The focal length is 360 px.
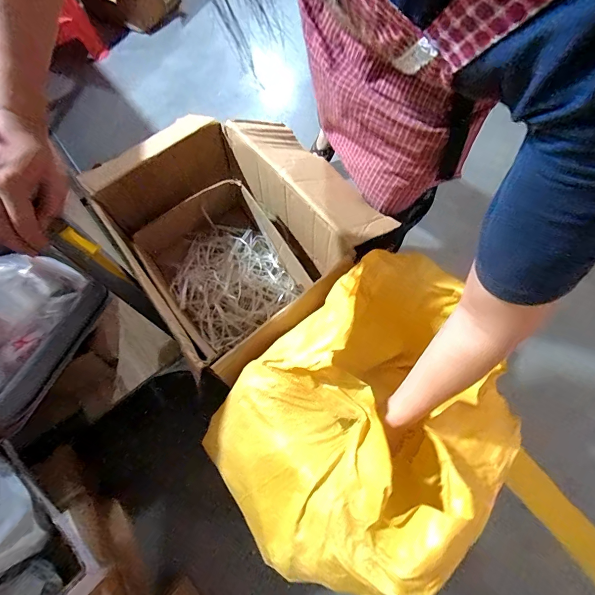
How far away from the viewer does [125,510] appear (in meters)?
0.890

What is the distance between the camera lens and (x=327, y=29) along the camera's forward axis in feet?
1.848

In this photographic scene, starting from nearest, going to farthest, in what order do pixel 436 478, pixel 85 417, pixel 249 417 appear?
1. pixel 249 417
2. pixel 436 478
3. pixel 85 417

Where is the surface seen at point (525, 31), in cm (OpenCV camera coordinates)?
(11.4, -13.2, 17.9)

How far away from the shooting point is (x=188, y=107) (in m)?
1.571

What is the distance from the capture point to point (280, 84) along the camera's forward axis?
1656 mm

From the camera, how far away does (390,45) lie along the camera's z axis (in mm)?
265

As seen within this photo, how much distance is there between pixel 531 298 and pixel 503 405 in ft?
1.129

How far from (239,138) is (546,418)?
4.374 feet

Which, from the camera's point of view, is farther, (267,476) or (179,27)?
(179,27)

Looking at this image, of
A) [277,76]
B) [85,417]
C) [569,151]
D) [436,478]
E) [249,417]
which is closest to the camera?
[569,151]

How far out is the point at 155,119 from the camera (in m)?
1.515

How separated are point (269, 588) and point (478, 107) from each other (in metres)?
1.125

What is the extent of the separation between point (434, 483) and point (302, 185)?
0.580m

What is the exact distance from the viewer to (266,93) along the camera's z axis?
1.650 meters

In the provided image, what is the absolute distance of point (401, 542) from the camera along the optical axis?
0.383 meters

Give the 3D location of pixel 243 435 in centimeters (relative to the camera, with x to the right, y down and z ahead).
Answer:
(-7.8, 19.9, 52.0)

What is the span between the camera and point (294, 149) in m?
0.794

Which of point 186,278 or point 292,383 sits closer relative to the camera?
point 292,383

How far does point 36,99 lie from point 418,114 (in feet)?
1.651

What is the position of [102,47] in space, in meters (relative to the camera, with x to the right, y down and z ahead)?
(-0.876, -1.124, 1.617)

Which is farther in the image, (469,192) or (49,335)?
(469,192)

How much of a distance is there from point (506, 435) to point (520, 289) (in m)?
0.355
